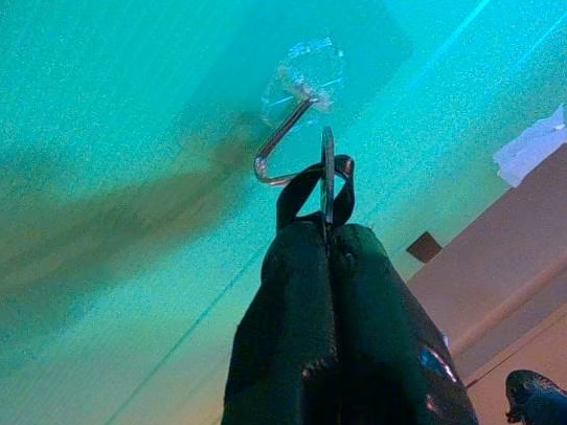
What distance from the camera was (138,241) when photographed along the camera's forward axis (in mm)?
113

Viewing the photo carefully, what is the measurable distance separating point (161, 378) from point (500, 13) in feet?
0.656

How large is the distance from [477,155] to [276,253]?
188 millimetres

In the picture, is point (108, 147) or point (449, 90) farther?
point (449, 90)

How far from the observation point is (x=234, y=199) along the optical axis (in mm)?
122

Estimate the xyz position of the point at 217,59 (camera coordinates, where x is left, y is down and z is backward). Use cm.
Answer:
(1.3, -3.1, -8.5)

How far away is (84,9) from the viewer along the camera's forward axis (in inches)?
2.56

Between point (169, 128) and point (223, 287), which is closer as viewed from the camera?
point (169, 128)

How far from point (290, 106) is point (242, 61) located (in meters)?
0.021

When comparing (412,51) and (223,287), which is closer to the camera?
(412,51)

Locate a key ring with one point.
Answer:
(325, 175)

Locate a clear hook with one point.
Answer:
(282, 132)

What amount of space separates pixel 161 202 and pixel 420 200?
16.1 centimetres

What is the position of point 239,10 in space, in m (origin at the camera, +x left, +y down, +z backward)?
(0.008, -0.038, -0.080)

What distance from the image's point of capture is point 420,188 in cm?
21.7

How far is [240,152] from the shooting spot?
0.356ft

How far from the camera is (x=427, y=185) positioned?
0.719 ft

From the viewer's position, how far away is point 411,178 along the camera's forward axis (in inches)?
7.78

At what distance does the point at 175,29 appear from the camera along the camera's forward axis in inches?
2.97
